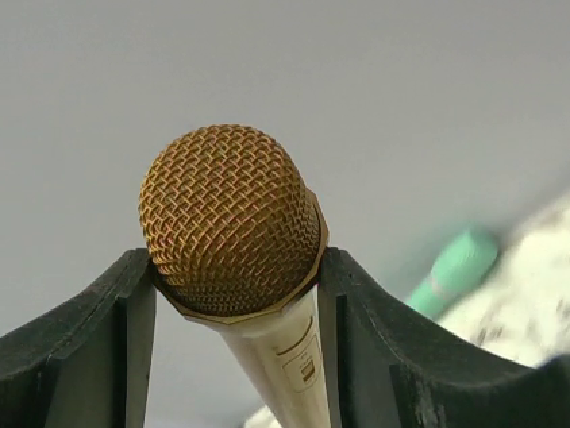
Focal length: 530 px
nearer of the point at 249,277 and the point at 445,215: the point at 249,277
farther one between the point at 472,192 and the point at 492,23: the point at 472,192
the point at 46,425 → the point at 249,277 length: 2.5 inches
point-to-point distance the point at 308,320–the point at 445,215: 14.8 inches
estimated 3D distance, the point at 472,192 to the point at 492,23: 6.9 inches
